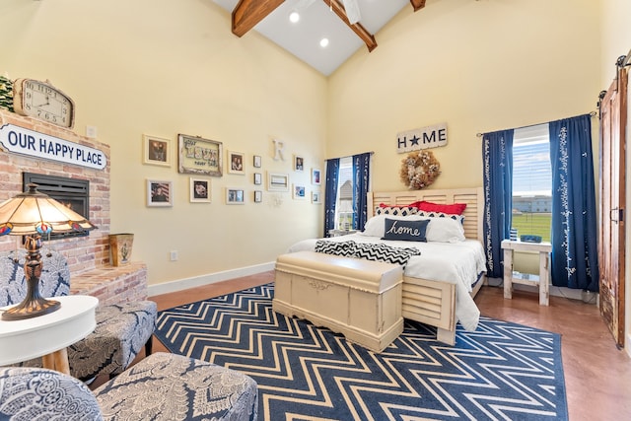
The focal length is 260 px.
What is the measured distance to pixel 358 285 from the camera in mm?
2055

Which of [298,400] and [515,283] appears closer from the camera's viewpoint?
[298,400]

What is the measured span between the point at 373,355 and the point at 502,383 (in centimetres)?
79

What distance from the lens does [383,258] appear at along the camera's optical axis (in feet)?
7.68

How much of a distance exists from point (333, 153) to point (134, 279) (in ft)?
13.1

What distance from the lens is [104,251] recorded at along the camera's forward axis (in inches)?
104

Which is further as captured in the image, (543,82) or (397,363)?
(543,82)

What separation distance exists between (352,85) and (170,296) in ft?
15.2

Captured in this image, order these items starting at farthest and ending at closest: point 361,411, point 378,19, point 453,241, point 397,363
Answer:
point 378,19 → point 453,241 → point 397,363 → point 361,411

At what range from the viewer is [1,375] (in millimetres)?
424

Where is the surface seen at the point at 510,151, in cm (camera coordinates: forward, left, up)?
(338, -250, 76)

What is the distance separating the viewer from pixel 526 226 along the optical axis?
11.1 ft

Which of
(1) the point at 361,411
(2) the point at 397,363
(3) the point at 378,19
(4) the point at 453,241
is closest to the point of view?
(1) the point at 361,411

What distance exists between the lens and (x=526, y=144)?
3365 mm

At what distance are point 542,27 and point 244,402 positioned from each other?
15.6ft

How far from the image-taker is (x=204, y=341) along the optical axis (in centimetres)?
209

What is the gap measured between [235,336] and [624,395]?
2522 mm

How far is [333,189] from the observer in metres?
5.23

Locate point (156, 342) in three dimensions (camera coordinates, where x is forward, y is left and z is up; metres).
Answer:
(2.09, 1.27, -1.05)

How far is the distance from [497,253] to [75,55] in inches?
206

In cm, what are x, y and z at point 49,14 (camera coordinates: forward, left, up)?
(243, 246, 182)

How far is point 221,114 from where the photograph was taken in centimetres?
375

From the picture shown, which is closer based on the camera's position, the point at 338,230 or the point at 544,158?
the point at 544,158
